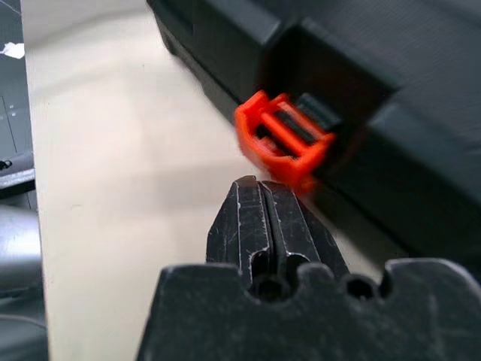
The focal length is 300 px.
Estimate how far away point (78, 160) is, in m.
0.134
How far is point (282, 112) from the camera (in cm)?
9.6
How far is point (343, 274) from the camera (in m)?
0.063
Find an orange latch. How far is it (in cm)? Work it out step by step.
Location: (279, 139)
Endpoints: (259, 166), (302, 113)
Size in pixels = √((302 - 259)² + (166 - 113)²) = 68 px
Actual size ≈ 2.2 cm
Depth = focal length · actual size / size in pixels = 300 · 2.2 / 68 = 9.7 cm
